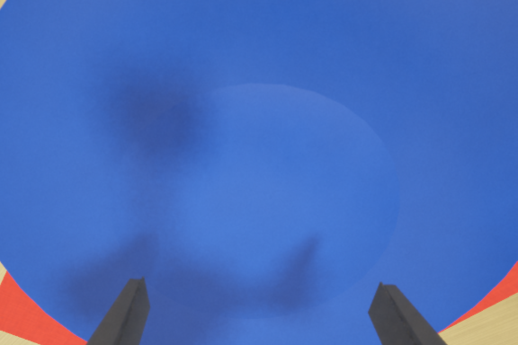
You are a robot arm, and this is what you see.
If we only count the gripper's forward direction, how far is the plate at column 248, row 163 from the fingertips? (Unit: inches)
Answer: Roughly 1.9in ahead of the tips.
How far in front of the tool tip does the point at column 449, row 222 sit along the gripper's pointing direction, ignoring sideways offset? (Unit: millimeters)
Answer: Still 43mm.
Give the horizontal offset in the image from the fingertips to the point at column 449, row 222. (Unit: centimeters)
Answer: 9.2cm to the right, approximately.
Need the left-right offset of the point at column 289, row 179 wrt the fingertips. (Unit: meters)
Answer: Around 0.015m to the right.
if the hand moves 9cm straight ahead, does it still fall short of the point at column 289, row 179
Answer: no
